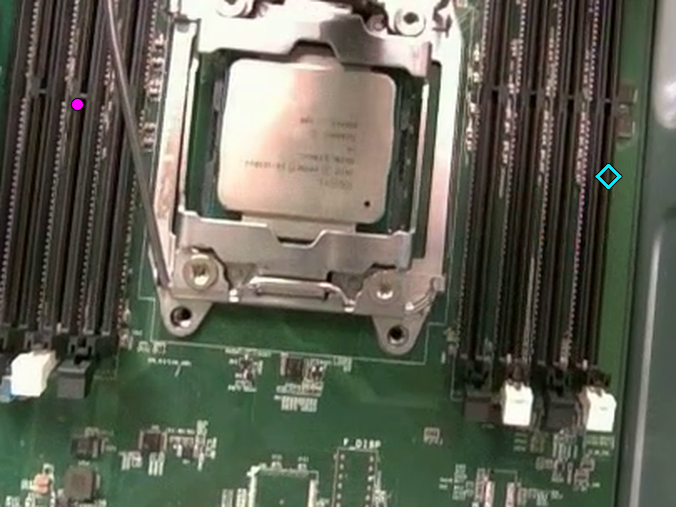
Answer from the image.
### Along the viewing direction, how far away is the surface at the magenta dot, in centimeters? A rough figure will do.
17

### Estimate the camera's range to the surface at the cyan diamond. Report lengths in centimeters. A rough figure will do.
17

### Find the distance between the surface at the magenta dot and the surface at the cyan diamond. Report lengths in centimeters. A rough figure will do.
14

